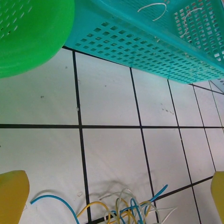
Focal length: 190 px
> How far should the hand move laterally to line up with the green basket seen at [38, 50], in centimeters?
Around 4.3 centimeters to the left.
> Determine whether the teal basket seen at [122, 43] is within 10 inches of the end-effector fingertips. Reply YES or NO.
YES
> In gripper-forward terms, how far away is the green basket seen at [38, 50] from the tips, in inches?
1.2 inches from the fingertips.
